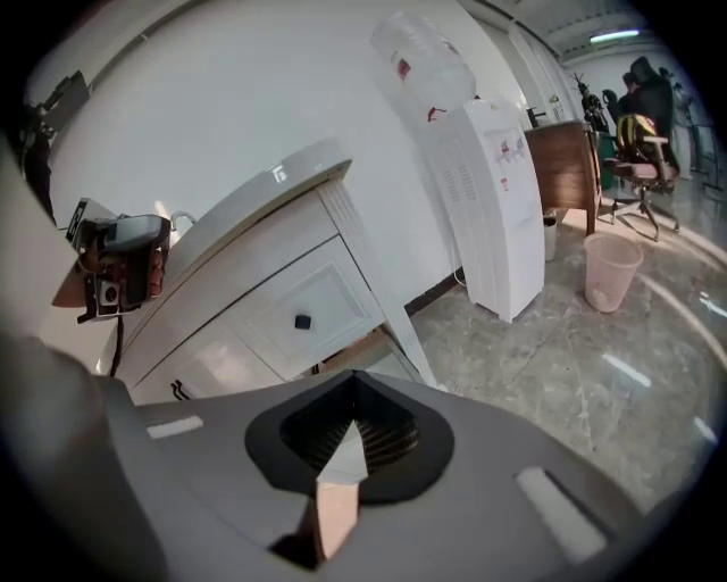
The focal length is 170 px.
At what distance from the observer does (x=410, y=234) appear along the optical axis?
858 mm

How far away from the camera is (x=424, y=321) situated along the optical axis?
960 millimetres

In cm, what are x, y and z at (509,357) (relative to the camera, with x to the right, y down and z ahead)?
(61.3, 28.8, 53.9)

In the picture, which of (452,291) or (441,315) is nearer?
(441,315)

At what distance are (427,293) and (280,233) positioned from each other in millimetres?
933

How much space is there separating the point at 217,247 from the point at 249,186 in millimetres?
121

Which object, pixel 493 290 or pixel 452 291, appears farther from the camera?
pixel 452 291

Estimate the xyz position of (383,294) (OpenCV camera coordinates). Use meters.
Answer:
(0.054, 0.018, 0.383)

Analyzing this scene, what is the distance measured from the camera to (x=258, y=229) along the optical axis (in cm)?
27.3

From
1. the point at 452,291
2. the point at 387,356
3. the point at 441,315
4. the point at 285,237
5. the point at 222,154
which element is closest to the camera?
the point at 285,237

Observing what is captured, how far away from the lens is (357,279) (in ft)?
1.162

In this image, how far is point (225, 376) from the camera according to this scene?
33.0cm

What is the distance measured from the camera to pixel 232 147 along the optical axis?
1.694 feet

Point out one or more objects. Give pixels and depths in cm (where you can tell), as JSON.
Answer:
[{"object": "floor", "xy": [591, 374]}, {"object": "dispenser", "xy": [494, 206], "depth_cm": 45.3}, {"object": "knob", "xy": [301, 323], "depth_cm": 33.6}, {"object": "bin", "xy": [613, 266]}, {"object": "chair", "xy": [644, 171]}]

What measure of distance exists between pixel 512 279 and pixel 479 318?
29.8 cm

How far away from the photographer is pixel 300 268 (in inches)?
12.50

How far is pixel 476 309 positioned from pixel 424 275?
35.1cm

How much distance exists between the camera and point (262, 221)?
272 millimetres
